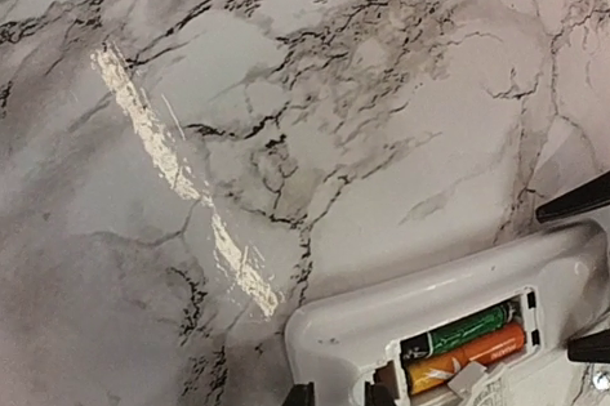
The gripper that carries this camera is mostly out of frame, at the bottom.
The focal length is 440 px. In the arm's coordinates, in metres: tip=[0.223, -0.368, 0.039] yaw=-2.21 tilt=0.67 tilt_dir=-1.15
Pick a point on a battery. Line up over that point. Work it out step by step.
Battery: pixel (426, 374)
Spot straight below the gripper: (325, 389)
Gap right in the picture ≈ 0.030 m
Gap up in the picture ≈ 0.000 m
Picture right, in the arm's axes = (cos(yaw), sin(yaw)) = (cos(-2.21), sin(-2.21)) = (-0.597, -0.803)
Picture up, in the arm's axes = (-sin(yaw), cos(yaw)) = (0.803, -0.597)
Move = gap right * picture right + gap up * picture up = 0.030 * (-0.597, -0.803) + 0.000 * (0.803, -0.597) = (-0.018, -0.024) m
Goal = tip + move = (0.223, -0.368) + (-0.018, -0.024) = (0.205, -0.392) m
Length of the move = sqrt((-0.018)^2 + (-0.024)^2) = 0.030 m
Lined up to begin with (within 0.02 m)? 0.030 >= 0.02, so no
